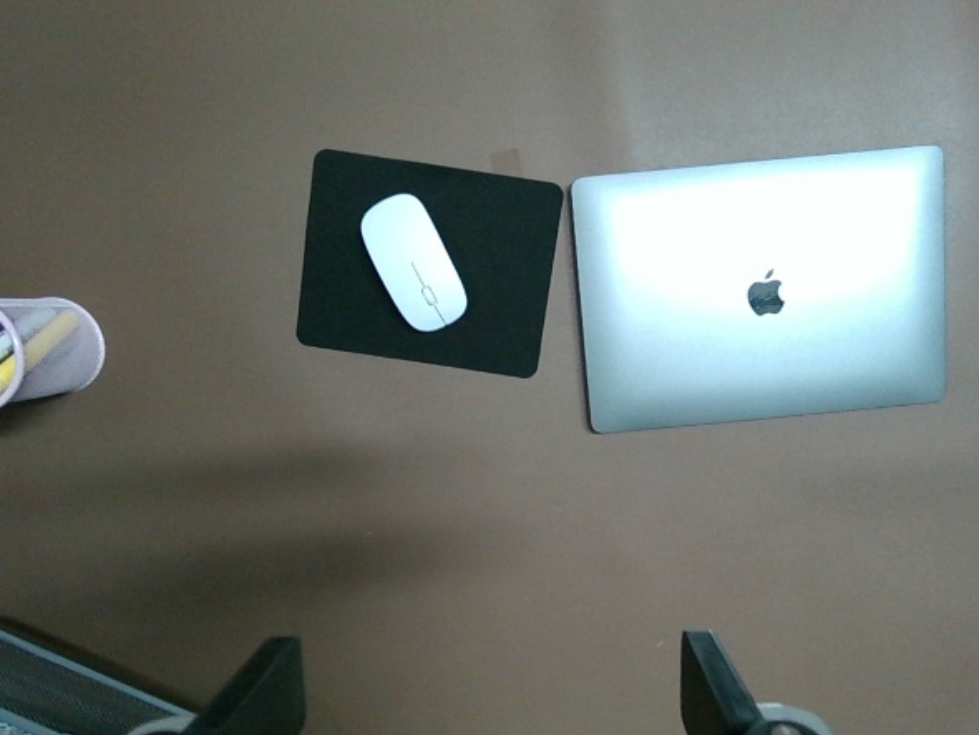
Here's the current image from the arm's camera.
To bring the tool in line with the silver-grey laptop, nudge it right.
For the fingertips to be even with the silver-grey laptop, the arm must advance 37.8 cm.
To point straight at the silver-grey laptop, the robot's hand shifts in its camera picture up.
